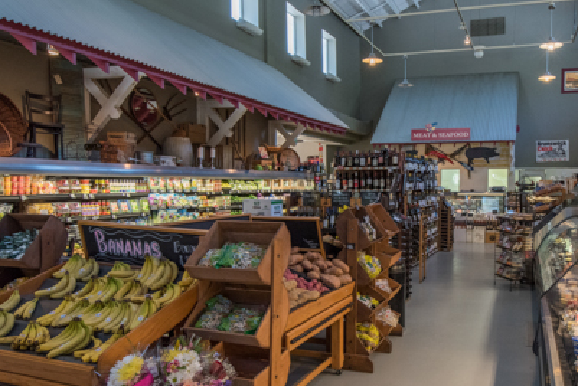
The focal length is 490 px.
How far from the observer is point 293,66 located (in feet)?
45.4

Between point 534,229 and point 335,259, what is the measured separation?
469 cm

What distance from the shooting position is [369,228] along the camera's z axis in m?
4.83

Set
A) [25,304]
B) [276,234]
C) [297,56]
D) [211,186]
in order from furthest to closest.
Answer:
[297,56] → [211,186] → [25,304] → [276,234]

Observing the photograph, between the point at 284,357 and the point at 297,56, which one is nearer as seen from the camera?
the point at 284,357

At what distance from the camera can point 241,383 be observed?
272 centimetres

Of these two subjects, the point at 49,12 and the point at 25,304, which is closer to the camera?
the point at 25,304

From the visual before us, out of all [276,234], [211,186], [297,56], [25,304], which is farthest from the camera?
[297,56]

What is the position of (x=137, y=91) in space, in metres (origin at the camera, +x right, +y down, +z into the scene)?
(-2.49, -1.75, 9.24)

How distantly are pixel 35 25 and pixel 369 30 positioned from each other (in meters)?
14.7

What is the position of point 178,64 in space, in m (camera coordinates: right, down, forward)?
(-1.55, -1.92, 7.85)

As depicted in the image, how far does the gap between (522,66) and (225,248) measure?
16.6m

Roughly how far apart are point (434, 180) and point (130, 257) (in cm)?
786

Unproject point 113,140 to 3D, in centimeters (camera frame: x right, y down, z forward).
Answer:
(-249, -76, 796)

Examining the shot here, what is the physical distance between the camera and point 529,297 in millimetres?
6728

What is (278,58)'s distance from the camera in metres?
13.1

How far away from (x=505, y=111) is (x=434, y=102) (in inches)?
96.5

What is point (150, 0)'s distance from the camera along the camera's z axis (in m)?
9.43

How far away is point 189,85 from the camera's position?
7643 mm

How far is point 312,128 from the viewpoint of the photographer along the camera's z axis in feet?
41.9

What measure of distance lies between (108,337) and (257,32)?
10318 mm

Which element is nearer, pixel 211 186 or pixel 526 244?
pixel 526 244

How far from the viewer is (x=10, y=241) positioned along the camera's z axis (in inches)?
170
